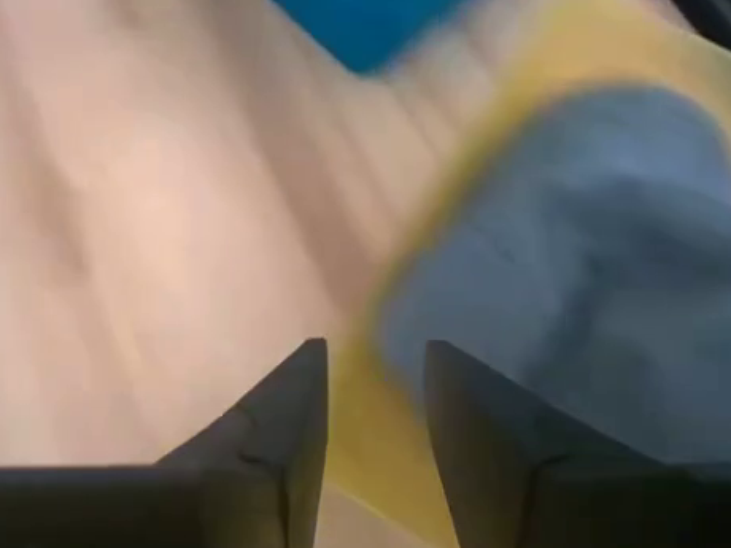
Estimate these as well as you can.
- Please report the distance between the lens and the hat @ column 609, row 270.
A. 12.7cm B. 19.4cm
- B. 19.4cm
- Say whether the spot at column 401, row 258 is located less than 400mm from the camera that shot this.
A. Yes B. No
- A. Yes
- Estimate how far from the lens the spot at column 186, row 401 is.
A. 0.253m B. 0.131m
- A. 0.253m
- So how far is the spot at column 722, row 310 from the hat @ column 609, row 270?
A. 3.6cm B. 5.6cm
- A. 3.6cm
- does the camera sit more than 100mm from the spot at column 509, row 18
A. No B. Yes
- B. Yes
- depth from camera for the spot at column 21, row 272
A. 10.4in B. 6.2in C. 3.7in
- A. 10.4in
